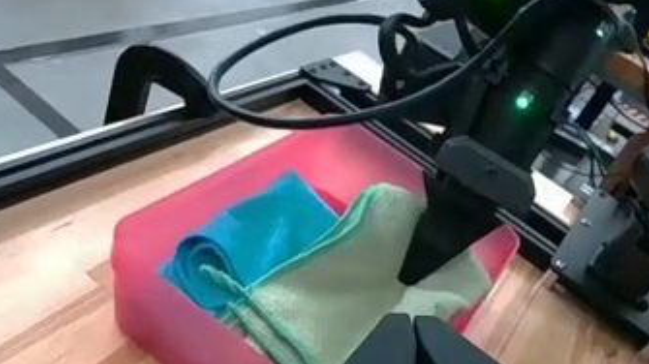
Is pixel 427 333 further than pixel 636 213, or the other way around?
pixel 636 213

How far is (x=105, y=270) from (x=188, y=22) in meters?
2.25

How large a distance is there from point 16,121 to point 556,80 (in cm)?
165.8

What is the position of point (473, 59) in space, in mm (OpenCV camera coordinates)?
(81, -66, 340)

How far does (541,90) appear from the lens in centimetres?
33.6

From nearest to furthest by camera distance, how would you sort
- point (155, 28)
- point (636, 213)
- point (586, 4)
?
point (586, 4)
point (636, 213)
point (155, 28)

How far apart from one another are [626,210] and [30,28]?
1979mm

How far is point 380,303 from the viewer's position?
1.272 feet

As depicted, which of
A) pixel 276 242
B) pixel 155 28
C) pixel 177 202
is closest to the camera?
pixel 177 202

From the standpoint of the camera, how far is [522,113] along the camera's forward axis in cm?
33.7

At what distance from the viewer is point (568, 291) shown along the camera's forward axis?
545 mm

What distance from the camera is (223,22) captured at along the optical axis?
8.562ft

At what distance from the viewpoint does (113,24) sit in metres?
2.29

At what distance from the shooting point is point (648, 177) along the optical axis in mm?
434

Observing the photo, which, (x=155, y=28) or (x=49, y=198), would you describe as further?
(x=155, y=28)

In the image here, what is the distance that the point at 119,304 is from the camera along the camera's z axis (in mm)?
353

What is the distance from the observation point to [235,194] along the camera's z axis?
42.3 cm

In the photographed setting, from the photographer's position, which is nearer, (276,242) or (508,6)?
(508,6)

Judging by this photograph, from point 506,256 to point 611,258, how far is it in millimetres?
140

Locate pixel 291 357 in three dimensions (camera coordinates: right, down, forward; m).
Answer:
(-0.018, 0.099, 0.350)

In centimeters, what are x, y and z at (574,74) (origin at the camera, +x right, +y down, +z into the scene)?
(13.5, -5.8, 33.5)

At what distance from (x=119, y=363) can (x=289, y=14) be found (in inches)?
106.55

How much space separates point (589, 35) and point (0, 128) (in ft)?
5.38
